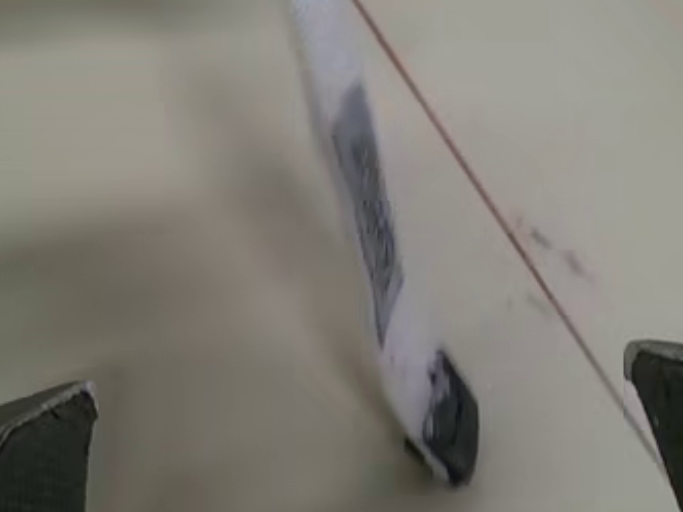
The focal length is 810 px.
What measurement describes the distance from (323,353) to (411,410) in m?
0.021

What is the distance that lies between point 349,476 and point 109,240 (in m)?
0.061

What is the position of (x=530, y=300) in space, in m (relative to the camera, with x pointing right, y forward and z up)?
(0.046, 0.199, -0.011)

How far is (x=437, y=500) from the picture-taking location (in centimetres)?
14.6

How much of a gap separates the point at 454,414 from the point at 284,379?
0.033 meters

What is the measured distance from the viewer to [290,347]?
14.9cm

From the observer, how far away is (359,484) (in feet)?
0.458

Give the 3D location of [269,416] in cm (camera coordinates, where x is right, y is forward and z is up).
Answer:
(-1.3, 13.9, -2.9)

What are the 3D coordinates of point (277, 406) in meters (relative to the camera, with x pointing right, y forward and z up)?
(-0.012, 0.140, -0.027)

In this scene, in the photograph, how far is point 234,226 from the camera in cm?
15.9

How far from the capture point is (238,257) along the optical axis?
6.13 inches

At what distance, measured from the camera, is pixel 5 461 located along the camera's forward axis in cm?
7.4

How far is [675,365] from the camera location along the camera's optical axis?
9.3cm

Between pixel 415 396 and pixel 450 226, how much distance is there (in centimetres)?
6.3

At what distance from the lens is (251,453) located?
13.2 cm

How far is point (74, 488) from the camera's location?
92mm
